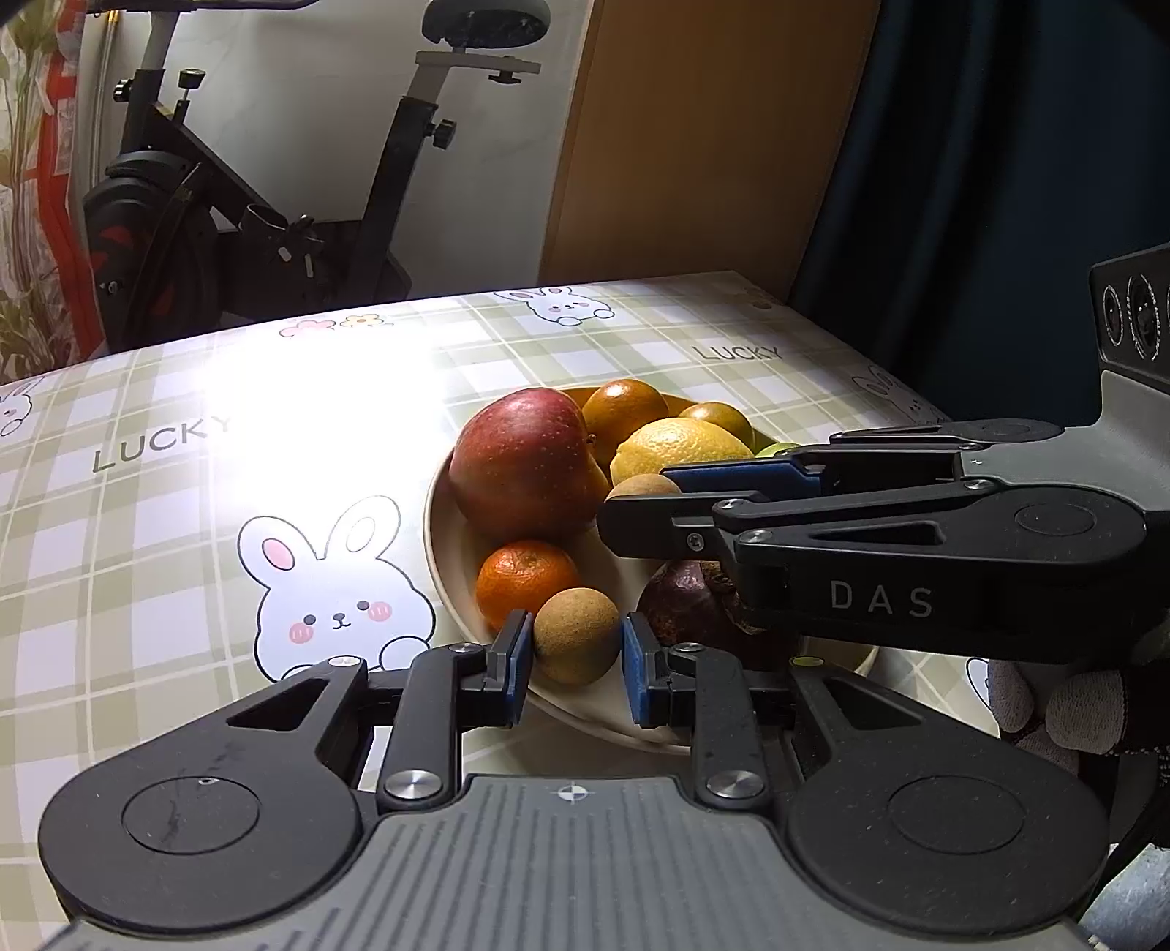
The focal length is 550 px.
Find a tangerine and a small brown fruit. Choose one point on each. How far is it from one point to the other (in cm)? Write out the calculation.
Tangerine: pixel (525, 575), depth: about 18.1 cm
Small brown fruit: pixel (575, 633), depth: about 14.1 cm
Difference across the image: about 1.9 cm
Depth difference = 18.1 - 14.1 = 4.0 cm
Distance = sqrt(difference across the image^2 + depth difference^2) = sqrt(1.9^2 + 4.0^2) = 4.4 cm
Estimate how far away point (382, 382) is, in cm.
30.7
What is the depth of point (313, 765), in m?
0.060
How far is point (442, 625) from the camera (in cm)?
19.7
